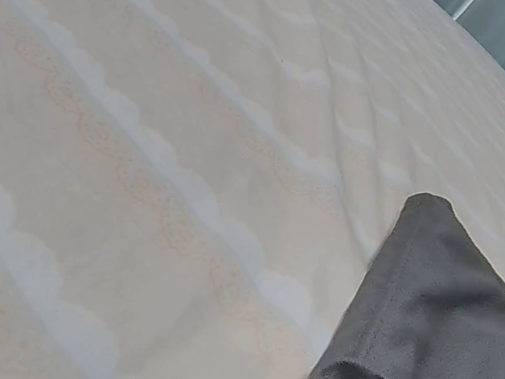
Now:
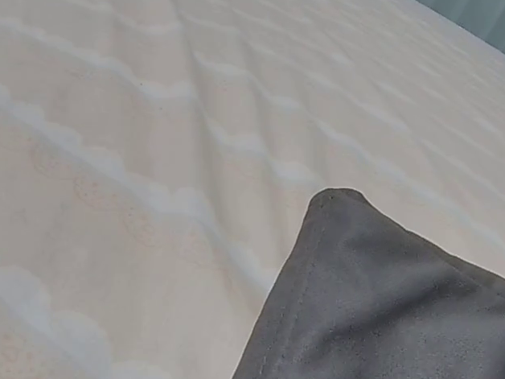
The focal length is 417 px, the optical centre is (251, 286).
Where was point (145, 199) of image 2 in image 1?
[289, 155]
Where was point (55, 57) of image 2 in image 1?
[213, 13]
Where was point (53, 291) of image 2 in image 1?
[222, 200]
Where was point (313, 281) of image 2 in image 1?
[412, 255]
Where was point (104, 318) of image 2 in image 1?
[260, 233]
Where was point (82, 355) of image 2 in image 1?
[243, 255]
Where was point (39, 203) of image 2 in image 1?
[209, 129]
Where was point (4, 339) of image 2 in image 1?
[183, 224]
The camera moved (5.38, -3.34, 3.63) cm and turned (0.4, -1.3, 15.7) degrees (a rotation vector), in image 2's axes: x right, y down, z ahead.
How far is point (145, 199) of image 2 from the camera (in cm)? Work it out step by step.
Same point in image 1: (289, 155)
Lens distortion: small
With the camera's turn undone = (289, 155) rotated by (-0.4, 1.3, -15.7) degrees = (262, 151)
Shift in x = 262 - 145 = 117 px
Pixels from centre = 262 - 251 = 11 px
Depth = (focal length · move right - pixels from centre · move ahead) / shift = (417 · 5.38 - 11 · 3.63) / 117 = (2243.46 - 39.93) / 117 = 2203.53 / 117 = 18.8 cm
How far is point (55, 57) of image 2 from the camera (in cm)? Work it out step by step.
Same point in image 1: (213, 13)
Lens distortion: too large to triangulate
Depth by eye ≈ 23.8 cm
